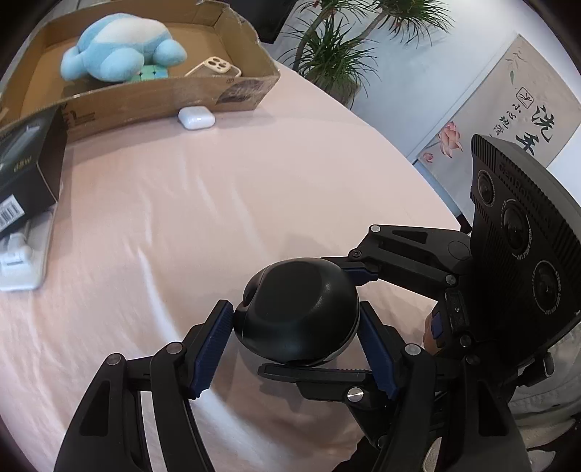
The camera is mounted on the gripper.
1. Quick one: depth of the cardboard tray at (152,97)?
About 20.2 cm from the camera.
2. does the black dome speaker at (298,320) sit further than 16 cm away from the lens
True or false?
False
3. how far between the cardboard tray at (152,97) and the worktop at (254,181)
Around 18.4 cm, point to point.
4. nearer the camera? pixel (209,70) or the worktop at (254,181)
Looks like the worktop at (254,181).
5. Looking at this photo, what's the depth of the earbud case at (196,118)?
Depth: 24.4 cm.
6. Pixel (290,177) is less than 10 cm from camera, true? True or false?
False
